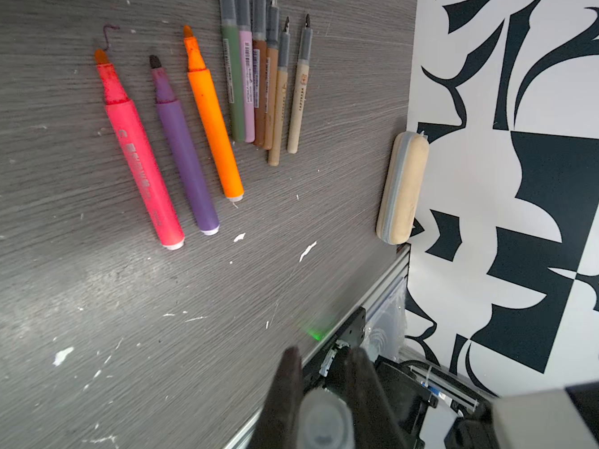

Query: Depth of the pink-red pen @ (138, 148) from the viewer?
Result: 7 inches or so.
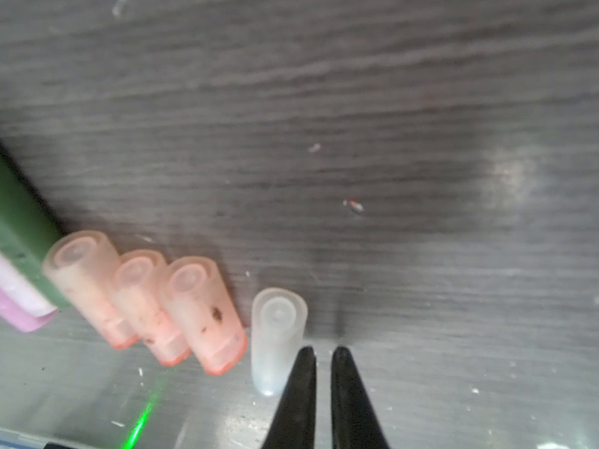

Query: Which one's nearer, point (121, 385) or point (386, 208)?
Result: Point (386, 208) sits closer.
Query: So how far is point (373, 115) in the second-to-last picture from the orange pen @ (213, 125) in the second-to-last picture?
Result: Close to 11 inches.
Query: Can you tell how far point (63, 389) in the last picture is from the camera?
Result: I'd say 9 inches.
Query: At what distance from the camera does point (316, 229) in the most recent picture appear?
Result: Depth: 3 inches.
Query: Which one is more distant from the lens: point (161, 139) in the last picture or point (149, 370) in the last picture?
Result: It would be point (149, 370) in the last picture.
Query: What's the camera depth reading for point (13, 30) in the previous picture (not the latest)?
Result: About 6 inches from the camera.
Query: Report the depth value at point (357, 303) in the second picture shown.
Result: Approximately 3 inches.
